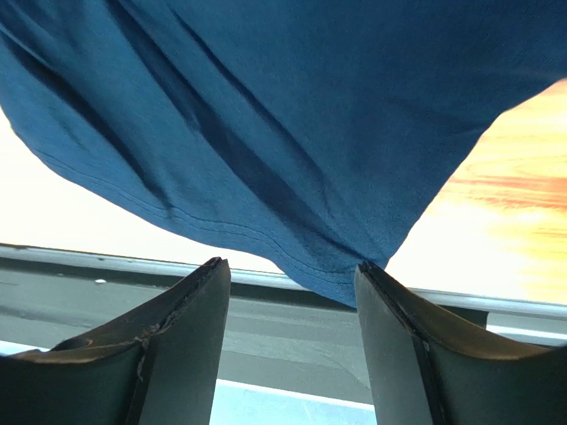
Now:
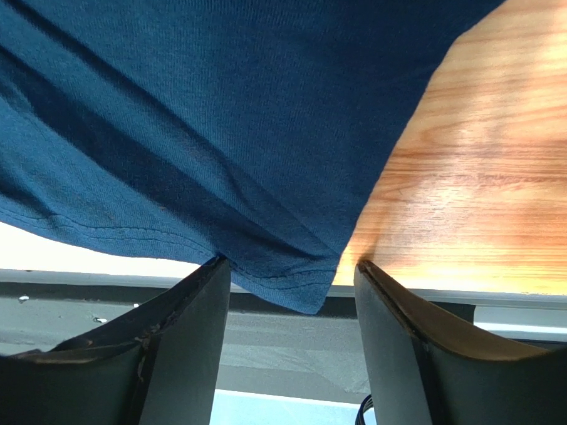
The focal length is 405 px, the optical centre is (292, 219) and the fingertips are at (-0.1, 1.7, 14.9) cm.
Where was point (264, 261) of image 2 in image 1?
[331, 258]
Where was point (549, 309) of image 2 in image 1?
[552, 318]
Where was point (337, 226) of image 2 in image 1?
[393, 235]
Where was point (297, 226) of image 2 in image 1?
[362, 232]
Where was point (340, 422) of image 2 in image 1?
out of view
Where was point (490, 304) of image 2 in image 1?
[501, 311]
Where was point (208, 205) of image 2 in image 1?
[299, 210]
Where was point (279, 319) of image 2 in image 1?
[322, 313]
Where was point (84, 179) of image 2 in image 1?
[210, 182]
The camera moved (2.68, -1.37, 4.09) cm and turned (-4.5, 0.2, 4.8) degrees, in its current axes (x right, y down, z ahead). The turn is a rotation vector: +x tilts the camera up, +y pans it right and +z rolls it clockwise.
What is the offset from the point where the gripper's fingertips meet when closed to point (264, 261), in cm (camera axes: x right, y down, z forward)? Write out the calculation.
Match in image 1: (331, 258)
Lens distortion: small
Corrected for the turn = (331, 258) rotated by (4.5, -0.2, -4.8) degrees = (331, 223)
Disparity in x = 331 - 264 = 67 px
Pixels from centre = 331 - 292 = 39 px
Depth = (focal length * move right - pixels from centre * move ahead) / disparity = (405 * 2.68 - 39 * 4.09) / 67 = (1085.4 - 159.51) / 67 = 925.89 / 67 = 13.8 cm
Right of the camera = (x - centre x) * depth / focal length = (264 - 292) * 13.8 / 405 = -1.0 cm
Down from the camera = (y - centre y) * depth / focal length = (261 - 219) * 13.8 / 405 = 1.4 cm
Offset = (right, down, depth) - fingertips = (-1.0, 1.4, 13.8) - (-0.1, 1.7, 14.9) = (-0.9, -0.3, -1.1) cm
Between the fingers? maybe
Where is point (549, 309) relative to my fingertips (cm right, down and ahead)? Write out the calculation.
Match in image 1: (552, 318)
Lens distortion: small
Corrected for the turn = (552, 318) rotated by (4.5, -0.2, -4.8) degrees = (552, 263)
Disparity in y = 263 - 309 = -46 px
Pixels from centre = 263 - 219 = 44 px
Depth = (focal length * move down - pixels from centre * move ahead) / disparity = (405 * (-1.37) - 44 * 4.09) / (-46) = (-554.85 - 179.96) / (-46) = -734.81 / (-46) = 16.0 cm
Right of the camera ~ 10.3 cm
Down from the camera ~ 3.6 cm
Offset = (right, down, depth) - fingertips = (10.3, 3.6, 16.0) - (-0.1, 1.7, 14.9) = (10.4, 1.9, 1.1) cm
Between the fingers? no
